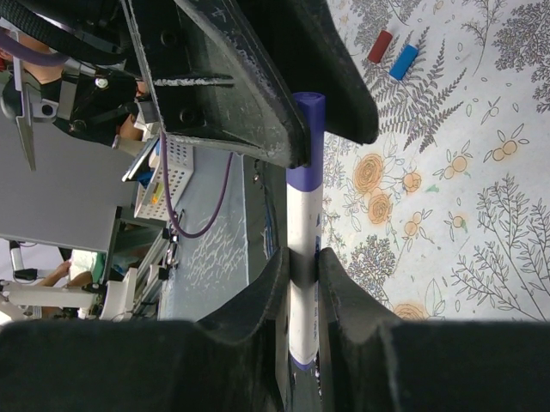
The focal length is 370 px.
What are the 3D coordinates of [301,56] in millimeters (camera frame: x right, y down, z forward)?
(10, -55, 136)

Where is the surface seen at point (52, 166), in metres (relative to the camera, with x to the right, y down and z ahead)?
(-1.295, -0.233, 2.286)

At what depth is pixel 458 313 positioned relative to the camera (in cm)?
23.3

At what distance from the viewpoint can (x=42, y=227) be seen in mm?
2217

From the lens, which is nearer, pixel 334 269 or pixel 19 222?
pixel 334 269

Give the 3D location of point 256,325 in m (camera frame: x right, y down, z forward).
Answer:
(-0.003, 0.024, 0.073)

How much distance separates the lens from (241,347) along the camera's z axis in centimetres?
4.5

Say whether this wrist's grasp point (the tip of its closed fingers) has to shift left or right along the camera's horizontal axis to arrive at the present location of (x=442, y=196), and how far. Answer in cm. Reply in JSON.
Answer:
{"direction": "right", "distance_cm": 11.2}

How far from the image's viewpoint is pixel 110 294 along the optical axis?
1074 millimetres

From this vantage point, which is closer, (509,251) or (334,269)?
(334,269)

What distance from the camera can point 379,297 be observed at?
0.976 feet

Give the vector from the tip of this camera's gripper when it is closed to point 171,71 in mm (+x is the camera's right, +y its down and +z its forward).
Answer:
(-54, -74, 6)

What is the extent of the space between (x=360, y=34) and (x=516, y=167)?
0.864 ft

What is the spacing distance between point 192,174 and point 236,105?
31.23 inches

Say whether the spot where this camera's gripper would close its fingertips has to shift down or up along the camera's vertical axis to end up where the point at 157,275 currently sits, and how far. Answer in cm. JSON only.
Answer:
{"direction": "down", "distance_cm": 13.7}

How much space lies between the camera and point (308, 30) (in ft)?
0.417

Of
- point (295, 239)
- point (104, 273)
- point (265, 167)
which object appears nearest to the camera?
point (295, 239)

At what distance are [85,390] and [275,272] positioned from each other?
0.082 meters

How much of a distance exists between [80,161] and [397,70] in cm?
241.7

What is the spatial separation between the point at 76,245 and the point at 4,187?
0.473m

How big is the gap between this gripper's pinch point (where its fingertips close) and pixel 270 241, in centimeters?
33.0

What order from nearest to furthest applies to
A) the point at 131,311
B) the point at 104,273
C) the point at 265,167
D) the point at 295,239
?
1. the point at 295,239
2. the point at 265,167
3. the point at 131,311
4. the point at 104,273

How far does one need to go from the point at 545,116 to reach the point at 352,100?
17.0cm

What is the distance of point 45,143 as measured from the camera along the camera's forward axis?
2285 mm

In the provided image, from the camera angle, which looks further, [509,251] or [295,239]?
[509,251]

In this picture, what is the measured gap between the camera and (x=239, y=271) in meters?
0.538

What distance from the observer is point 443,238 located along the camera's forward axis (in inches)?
10.08
